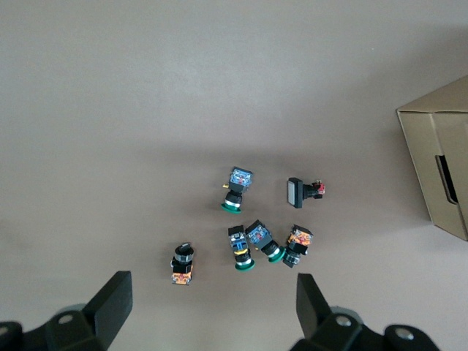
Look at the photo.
If the end effector travels 60 centimetres straight along where it's pointed, does it stop short of the green-capped push buttons located at column 260, row 235? (yes/no)
Answer:
No
Is the green-capped push buttons located at column 260, row 235 located on the left relative to the gripper in this image? (yes/no)
Answer:
No
